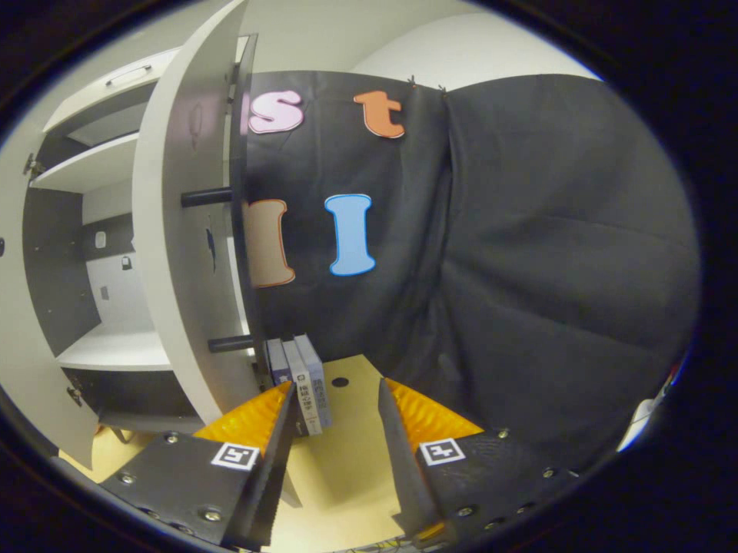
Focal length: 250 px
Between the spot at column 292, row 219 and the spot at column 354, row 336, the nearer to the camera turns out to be the spot at column 292, row 219.
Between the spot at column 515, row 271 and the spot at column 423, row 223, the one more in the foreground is the spot at column 515, row 271.
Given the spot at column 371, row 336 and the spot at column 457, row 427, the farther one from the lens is the spot at column 371, row 336.
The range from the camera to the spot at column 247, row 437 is 0.069m.
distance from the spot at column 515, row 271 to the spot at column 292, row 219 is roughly 0.411m
